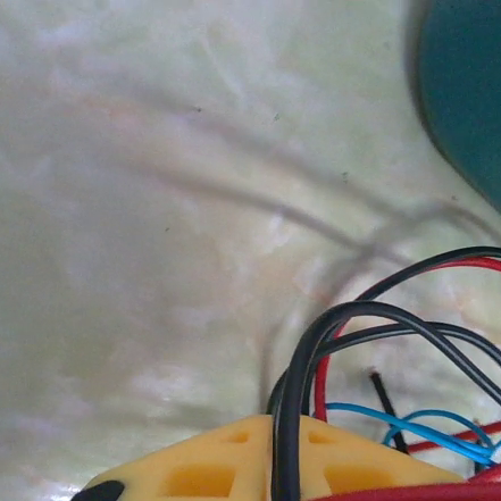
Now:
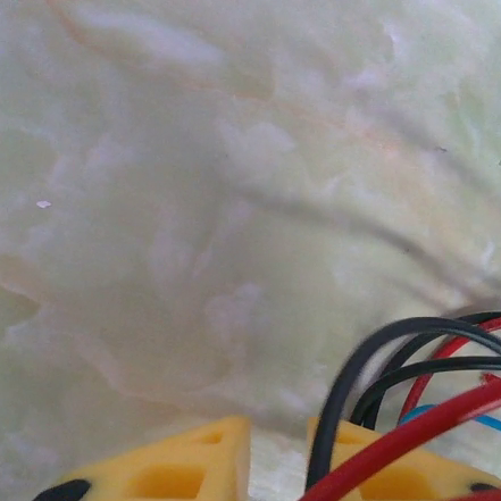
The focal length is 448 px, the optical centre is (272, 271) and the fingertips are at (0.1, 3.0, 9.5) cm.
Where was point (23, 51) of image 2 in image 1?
out of view
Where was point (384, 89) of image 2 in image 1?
[100, 43]
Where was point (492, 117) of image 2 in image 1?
[258, 67]
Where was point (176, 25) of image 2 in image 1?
out of view
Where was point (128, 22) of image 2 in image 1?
out of view
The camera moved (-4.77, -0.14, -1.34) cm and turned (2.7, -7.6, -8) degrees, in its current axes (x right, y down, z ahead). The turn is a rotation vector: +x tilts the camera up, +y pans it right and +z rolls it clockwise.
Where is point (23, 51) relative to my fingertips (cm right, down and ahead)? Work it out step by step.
In image 1: out of view, so can't triangulate
Depth by eye ≈ 8.5 cm
Right of the camera = (x - centre x) · depth / focal length = (23 - 272) · 8.5 / 448 = -4.7 cm
Down from the camera = (y - centre y) · depth / focal length = (51 - 271) · 8.5 / 448 = -4.2 cm
From the fingertips = (right, down, depth) - fingertips = (-4.7, -4.2, 8.5) - (0.1, 3.0, 9.5) = (-4.8, -7.2, -1.0) cm
If I closed now, would that point be between the fingertips? no
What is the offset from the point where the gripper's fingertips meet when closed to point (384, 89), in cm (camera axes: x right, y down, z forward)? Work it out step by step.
In image 1: (100, 43)
Lens distortion: small
Corrected for the turn = (100, 43) rotated by (-2.7, 7.6, 8) degrees = (198, 60)
Shift in x = 198 - 384 = -186 px
Pixels from centre = 198 - 272 = -74 px
Depth = (focal length · move right - pixels from centre · move ahead) / shift = (448 · (-4.77) - (-74) · (-1.34)) / (-186) = (-2136.96 - 99.16) / (-186) = -2236.12 / (-186) = 12.0 cm
Right of the camera = (x - centre x) · depth / focal length = (384 - 272) · 12.0 / 448 = 3.0 cm
Down from the camera = (y - centre y) · depth / focal length = (89 - 271) · 12.0 / 448 = -4.9 cm
From the fingertips = (right, down, depth) - fingertips = (3.0, -4.9, 12.0) - (0.1, 3.0, 9.5) = (2.9, -7.9, 2.5) cm
If I closed now, would that point be between the fingertips? no
